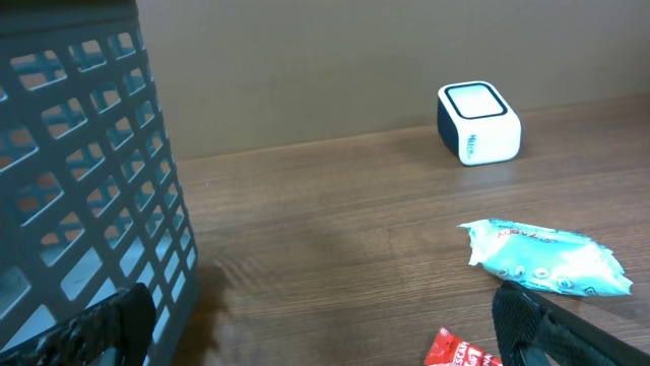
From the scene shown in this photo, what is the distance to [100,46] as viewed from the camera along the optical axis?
7.49 inches

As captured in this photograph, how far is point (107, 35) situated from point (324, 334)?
26.5 cm

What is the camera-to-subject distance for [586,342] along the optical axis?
0.06 meters

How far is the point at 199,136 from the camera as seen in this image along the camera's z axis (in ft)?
1.98

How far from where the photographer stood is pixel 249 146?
0.62 meters

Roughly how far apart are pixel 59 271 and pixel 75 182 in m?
0.04

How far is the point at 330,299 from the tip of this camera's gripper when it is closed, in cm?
22.4

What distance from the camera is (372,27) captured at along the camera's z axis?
1.722 ft

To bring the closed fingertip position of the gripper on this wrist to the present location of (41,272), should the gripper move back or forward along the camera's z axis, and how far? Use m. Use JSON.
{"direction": "forward", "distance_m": 0.044}

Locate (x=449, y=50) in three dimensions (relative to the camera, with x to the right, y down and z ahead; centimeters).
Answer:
(20.7, -22.5, 55.2)

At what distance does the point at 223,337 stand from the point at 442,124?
43.1 cm

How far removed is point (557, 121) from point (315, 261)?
0.50m

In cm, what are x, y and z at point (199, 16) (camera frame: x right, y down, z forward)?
(-19.3, -25.5, 49.9)

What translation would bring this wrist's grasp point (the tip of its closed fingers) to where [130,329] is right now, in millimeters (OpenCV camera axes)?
(-47, 2, -15)

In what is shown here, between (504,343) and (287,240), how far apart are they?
31.7cm

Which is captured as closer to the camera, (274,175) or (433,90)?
(274,175)

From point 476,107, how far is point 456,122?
1.72 inches

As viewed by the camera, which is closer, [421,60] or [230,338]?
[230,338]

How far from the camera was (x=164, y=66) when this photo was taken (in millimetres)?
534

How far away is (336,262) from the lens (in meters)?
0.35

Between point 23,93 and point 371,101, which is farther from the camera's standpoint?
point 371,101

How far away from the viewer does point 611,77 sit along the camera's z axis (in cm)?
59.4

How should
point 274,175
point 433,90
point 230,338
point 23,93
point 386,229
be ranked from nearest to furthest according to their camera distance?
point 23,93, point 230,338, point 386,229, point 274,175, point 433,90

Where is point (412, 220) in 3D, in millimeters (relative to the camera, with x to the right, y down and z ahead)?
(103, 43, 392)

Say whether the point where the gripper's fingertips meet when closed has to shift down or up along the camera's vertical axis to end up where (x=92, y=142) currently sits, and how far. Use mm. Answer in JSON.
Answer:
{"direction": "up", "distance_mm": 56}

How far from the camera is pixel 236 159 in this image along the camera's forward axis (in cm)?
60.0

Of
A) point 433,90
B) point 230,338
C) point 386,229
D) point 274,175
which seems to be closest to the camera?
point 230,338
